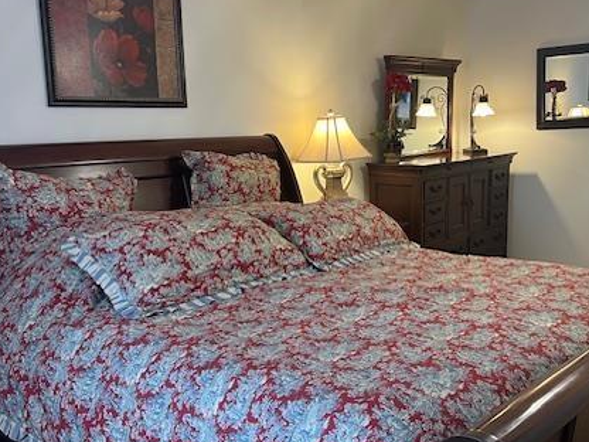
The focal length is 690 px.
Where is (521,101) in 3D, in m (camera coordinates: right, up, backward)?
(1.83, 0.96, -5.48)

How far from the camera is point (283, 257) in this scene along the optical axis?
280 cm

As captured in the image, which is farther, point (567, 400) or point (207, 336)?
point (207, 336)

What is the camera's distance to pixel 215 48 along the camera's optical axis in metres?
3.71

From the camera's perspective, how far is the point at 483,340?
74.9 inches

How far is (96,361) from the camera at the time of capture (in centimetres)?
205

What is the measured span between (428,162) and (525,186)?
1312 millimetres

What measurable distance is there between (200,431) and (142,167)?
1.84 m

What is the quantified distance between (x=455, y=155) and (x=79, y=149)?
10.6 ft

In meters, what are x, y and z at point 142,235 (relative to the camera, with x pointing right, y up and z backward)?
(-0.53, -0.05, -2.45)

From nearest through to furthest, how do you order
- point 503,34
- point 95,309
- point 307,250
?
point 95,309 < point 307,250 < point 503,34

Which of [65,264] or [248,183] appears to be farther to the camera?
[248,183]

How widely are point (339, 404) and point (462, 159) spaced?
12.3 feet

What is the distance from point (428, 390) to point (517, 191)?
4376mm

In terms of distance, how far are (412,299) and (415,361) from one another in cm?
66

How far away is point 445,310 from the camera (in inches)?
88.0

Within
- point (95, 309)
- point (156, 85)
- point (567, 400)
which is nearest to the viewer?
point (567, 400)

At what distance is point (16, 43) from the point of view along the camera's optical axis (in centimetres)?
298

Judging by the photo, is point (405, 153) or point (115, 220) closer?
point (115, 220)

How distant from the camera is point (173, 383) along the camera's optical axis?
1.83m

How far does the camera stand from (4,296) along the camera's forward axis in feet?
8.14

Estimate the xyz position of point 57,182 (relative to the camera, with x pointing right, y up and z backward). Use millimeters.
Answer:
(-959, 157, -2845)

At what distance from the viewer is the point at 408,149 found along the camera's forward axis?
191 inches
